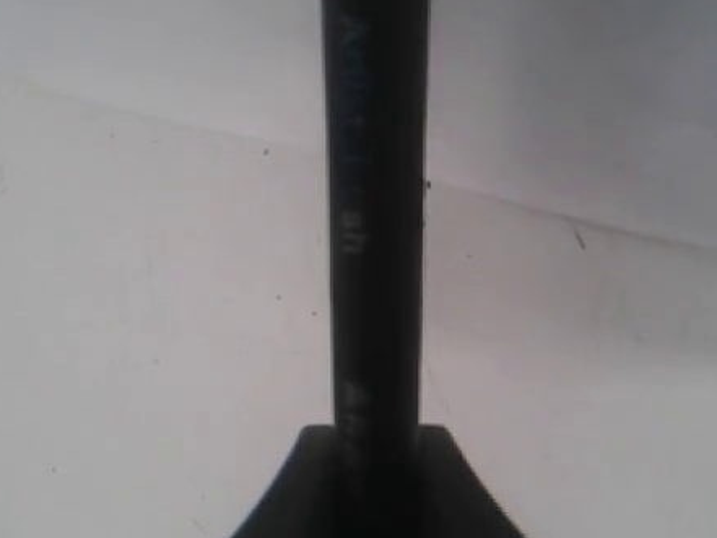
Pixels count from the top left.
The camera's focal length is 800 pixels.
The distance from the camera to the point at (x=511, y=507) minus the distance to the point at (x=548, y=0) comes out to 4.0 centimetres.
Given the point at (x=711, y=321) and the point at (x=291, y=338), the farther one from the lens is the point at (x=291, y=338).
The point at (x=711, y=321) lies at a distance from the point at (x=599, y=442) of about 3.1 centimetres.
